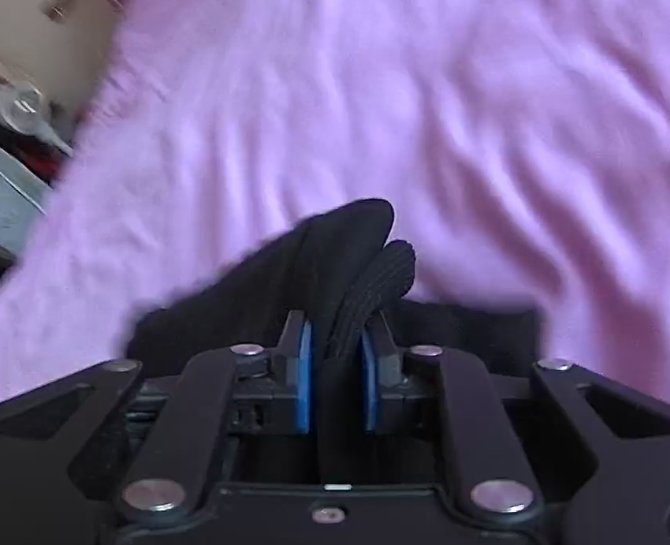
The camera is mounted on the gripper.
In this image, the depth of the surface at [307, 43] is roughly 18.8 in.
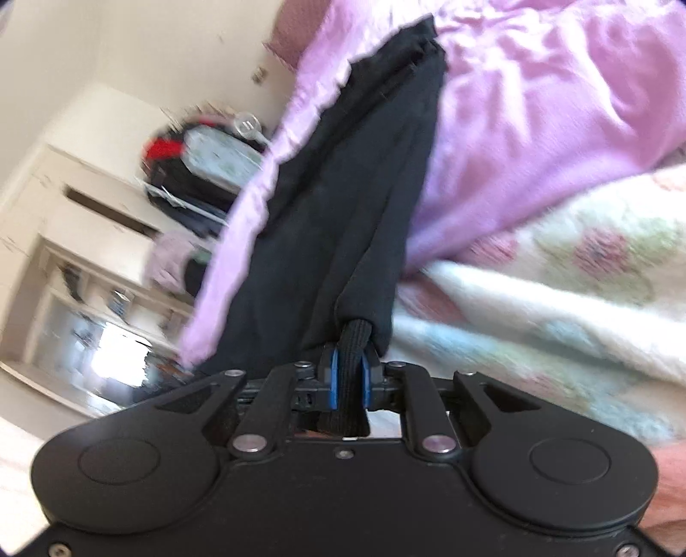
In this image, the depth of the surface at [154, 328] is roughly 109.8 in.
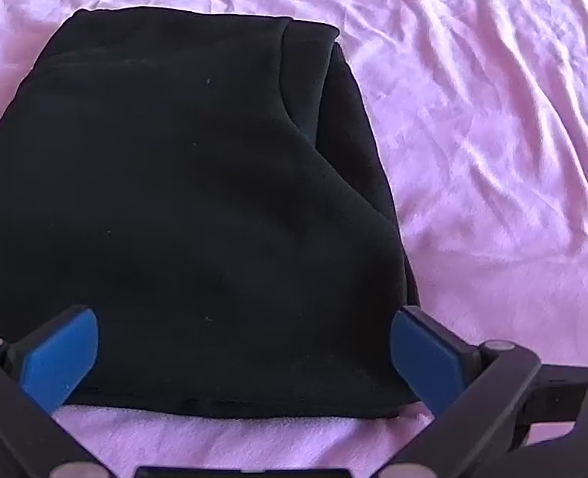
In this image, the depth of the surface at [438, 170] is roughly 14.8 in.
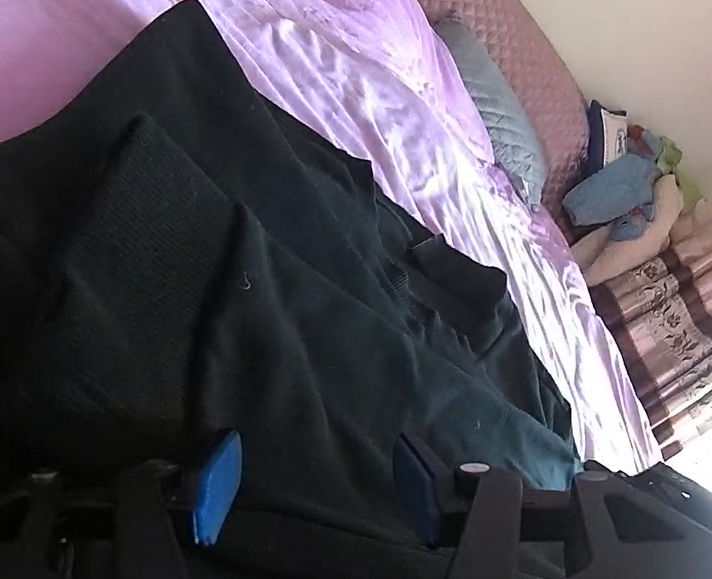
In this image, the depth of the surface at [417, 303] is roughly 13.6 in.
